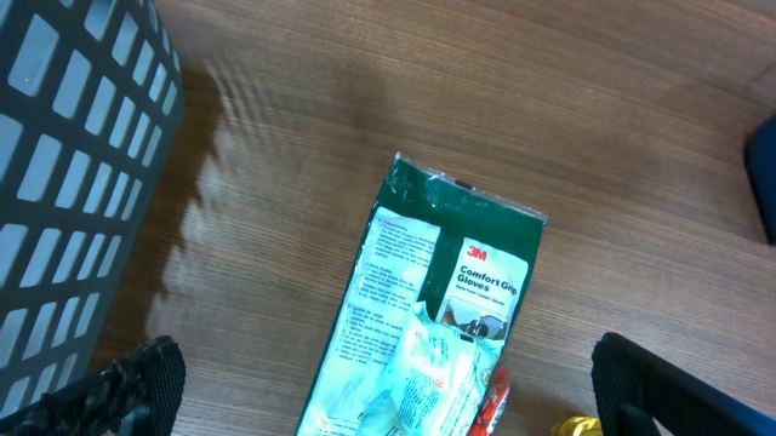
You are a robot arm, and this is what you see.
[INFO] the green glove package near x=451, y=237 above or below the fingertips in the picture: above
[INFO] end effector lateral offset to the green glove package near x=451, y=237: 0.048 m to the right
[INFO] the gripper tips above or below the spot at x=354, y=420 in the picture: above
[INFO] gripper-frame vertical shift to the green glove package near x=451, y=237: 0.075 m down
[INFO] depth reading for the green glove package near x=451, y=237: 0.305 m
